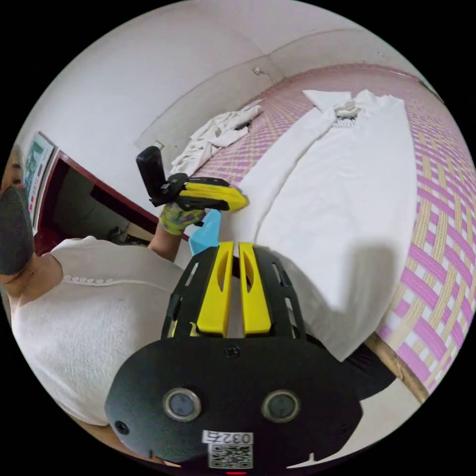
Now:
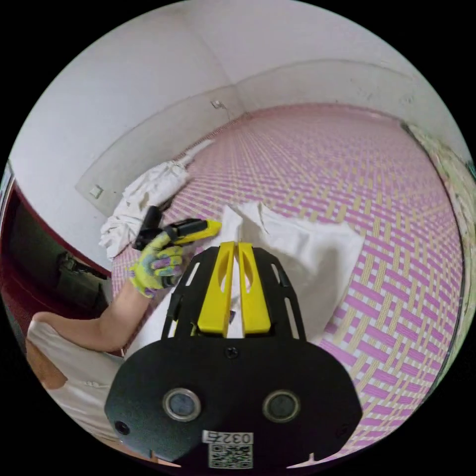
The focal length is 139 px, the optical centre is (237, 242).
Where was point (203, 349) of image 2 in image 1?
on the gripper
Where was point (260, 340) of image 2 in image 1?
on the gripper
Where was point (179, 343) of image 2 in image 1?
on the gripper
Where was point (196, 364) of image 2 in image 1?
on the gripper
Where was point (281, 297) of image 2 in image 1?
on the gripper
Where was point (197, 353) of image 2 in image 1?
on the gripper
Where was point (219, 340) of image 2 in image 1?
on the gripper
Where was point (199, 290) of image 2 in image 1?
on the gripper
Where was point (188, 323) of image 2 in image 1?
on the gripper
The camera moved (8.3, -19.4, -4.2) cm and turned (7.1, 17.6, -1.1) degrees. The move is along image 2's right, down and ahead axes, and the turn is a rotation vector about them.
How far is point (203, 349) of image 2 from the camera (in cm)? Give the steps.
In image 1: it moves with the camera, so can't triangulate
Estimated depth ≈ 4.4 cm
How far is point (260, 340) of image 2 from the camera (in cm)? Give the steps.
In image 1: it moves with the camera, so can't triangulate
Estimated depth ≈ 4.8 cm
